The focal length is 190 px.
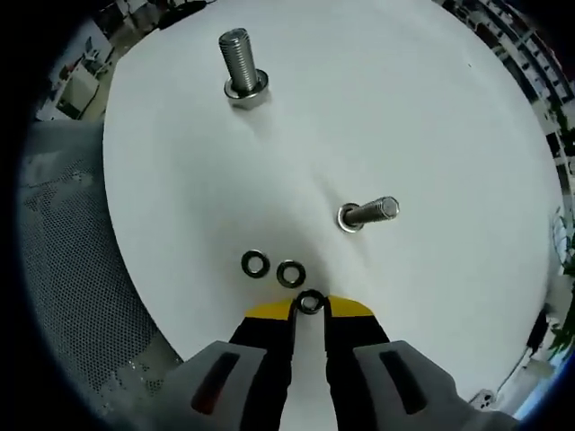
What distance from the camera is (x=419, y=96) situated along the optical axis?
0.143 m

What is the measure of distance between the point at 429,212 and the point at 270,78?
7.09 inches

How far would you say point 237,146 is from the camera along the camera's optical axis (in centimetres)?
13.1

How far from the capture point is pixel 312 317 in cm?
12.2

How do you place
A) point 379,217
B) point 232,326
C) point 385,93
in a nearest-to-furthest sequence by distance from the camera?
point 379,217, point 232,326, point 385,93

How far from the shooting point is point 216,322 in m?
0.119

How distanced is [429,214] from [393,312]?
85 mm

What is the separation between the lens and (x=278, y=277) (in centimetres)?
12.3

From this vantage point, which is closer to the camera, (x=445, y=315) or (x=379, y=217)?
(x=379, y=217)

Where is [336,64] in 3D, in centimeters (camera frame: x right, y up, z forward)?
(3.5, 15.0, 14.3)

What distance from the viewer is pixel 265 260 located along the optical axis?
0.124 meters

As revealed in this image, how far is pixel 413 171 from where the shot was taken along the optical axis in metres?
0.134

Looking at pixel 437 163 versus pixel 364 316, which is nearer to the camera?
pixel 364 316

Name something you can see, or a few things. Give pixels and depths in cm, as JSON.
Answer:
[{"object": "desk", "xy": [431, 108], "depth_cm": 14.3}, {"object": "dark washer", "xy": [311, 302], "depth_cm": 12.3}]

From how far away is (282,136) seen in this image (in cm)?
13.3

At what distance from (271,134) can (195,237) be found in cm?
9.6

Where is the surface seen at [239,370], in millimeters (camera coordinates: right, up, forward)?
(-20, -51, 44)

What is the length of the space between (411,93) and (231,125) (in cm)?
17.8
